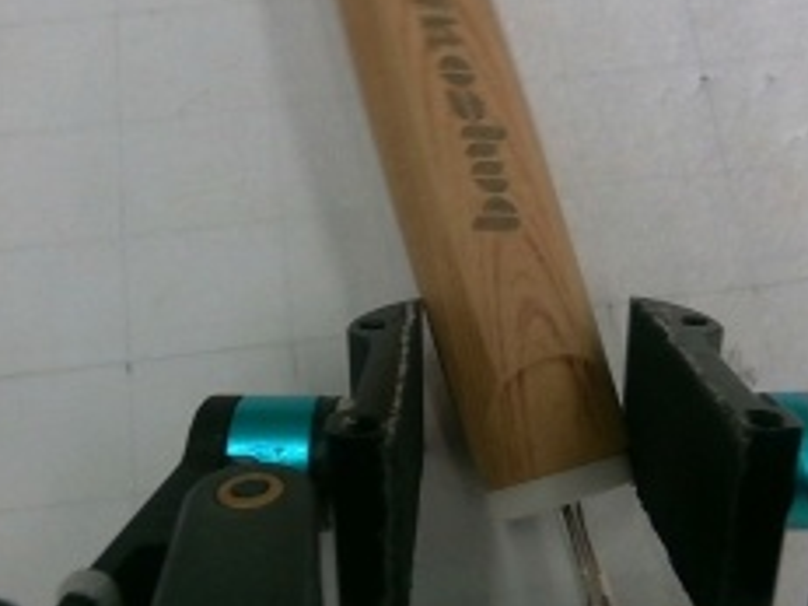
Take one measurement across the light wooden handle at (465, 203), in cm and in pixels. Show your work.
Real span ≈ 1.9 cm
Edges: (401, 223), (552, 178)
Apparent span = √((552 − 401)² + (223 − 178)²) = 158 px
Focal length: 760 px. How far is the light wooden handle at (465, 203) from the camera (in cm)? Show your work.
Depth = focal length × real span ÷ apparent span = 760 × 1.9 ÷ 158 = 9.1 cm
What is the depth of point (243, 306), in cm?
11.5
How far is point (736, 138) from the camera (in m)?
0.12
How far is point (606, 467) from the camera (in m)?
0.09
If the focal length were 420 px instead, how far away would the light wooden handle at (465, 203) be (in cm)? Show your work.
Depth = focal length × real span ÷ apparent span = 420 × 1.9 ÷ 158 = 5.1 cm
